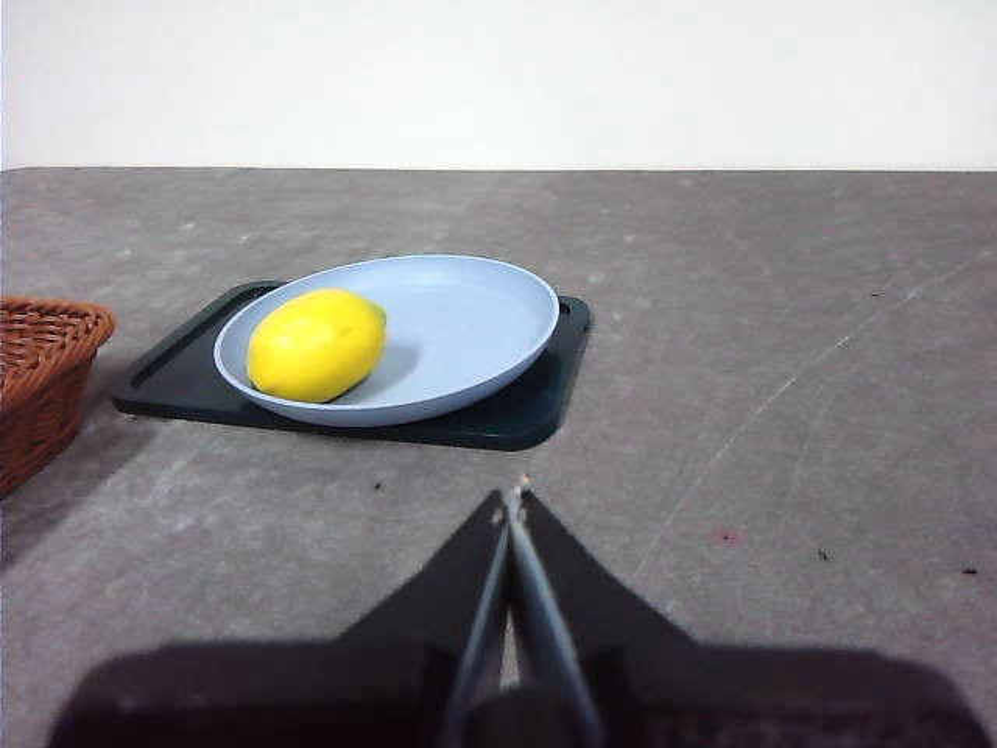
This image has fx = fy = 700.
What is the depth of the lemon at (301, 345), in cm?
35.0
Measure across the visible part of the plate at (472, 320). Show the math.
True span ~ 18.8 cm
Opposite edges: (216, 366), (557, 317)
Apparent span = sqrt((557 - 216)**2 + (366 - 317)**2) = 345 px
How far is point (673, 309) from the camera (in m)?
0.470
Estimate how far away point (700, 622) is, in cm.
25.8
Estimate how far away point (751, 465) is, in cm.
33.0
